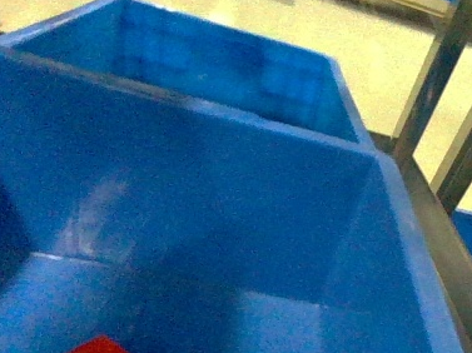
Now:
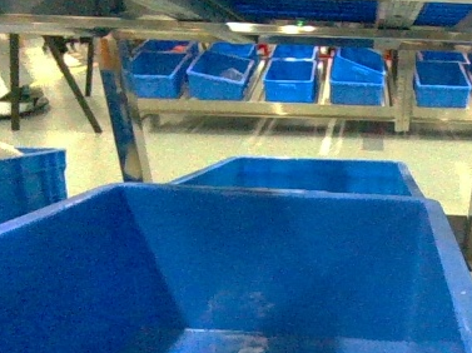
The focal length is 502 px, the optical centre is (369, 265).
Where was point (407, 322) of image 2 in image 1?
[326, 285]
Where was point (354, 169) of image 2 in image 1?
[276, 53]
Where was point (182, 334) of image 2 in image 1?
[27, 262]
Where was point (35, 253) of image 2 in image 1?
out of view
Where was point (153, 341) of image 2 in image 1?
out of view
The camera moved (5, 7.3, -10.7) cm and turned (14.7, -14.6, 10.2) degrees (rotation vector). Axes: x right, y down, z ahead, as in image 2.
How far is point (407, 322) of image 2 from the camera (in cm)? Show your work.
In image 1: (326, 285)
Lens distortion: small
Corrected for the turn = (326, 285) rotated by (-14.7, 14.6, -10.2) degrees = (472, 415)
Parallax in y = 415 − 322 = 93 px
Pixels from centre = 415 − 265 = 150 px
Depth = (focal length × move down − pixels from centre × move ahead) / parallax = (502 × 7.3 − 150 × (-10.7)) / 93 = (3664.6 − (-1605)) / 93 = 5269.6 / 93 = 56.7 cm
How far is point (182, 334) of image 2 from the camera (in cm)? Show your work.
In image 1: (27, 262)
Lens distortion: small
Corrected for the turn = (27, 262) rotated by (-14.7, 14.6, -10.2) degrees = (195, 431)
Parallax in y = 431 − 334 = 97 px
Pixels from centre = 431 − 265 = 166 px
Depth = (focal length × move down − pixels from centre × move ahead) / parallax = (502 × 7.3 − 166 × (-10.7)) / 97 = (3664.6 − (-1776.2)) / 97 = 5440.8 / 97 = 56.1 cm
